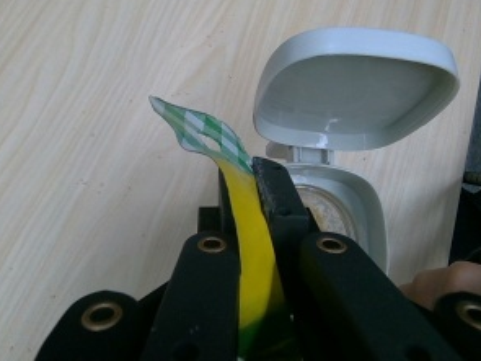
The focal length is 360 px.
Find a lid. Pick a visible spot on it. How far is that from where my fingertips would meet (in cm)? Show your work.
Where the fingertips would meet: pixel (248, 188), depth ≈ 11.4 cm
Lid: pixel (359, 84), depth ≈ 14.2 cm
Ahead = object depth − fingertip depth = 14.2 − 11.4 = 2.8 cm
Right of the fingertips ≈ 4.7 cm
Down from the fingertips ≈ -4.0 cm
Total distance = √(ahead² + right² + down²) = √(2.8² + 4.7² + (-4.0)²) = 6.8 cm
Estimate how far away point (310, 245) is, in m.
0.073
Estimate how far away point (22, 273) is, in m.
0.256
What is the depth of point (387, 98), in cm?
15.2
